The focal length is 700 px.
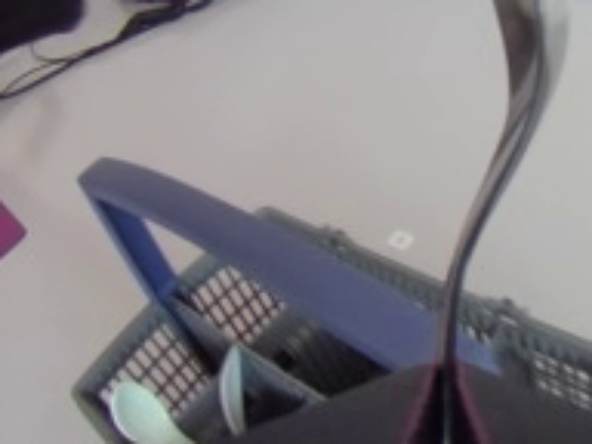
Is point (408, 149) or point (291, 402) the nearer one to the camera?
point (291, 402)

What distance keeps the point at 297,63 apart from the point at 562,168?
1.201 ft

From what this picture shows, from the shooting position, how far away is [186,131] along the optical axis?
2.446ft

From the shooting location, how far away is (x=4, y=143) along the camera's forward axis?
92.1cm

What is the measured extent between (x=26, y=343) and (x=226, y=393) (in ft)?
1.111

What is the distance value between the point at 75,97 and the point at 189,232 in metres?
0.783

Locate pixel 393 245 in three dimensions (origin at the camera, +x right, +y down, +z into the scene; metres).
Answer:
(0.070, 0.017, 0.508)

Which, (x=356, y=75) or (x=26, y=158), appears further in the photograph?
(x=26, y=158)

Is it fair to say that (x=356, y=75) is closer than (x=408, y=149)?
No

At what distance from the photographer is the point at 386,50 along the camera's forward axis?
0.730 metres

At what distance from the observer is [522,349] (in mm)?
279

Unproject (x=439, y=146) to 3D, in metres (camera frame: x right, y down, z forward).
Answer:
(0.119, -0.063, 0.575)

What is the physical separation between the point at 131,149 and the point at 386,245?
368mm

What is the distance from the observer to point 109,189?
0.910 ft

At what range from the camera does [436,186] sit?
1.762ft

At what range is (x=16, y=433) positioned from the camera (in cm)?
50.2

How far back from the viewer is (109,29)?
1111 millimetres
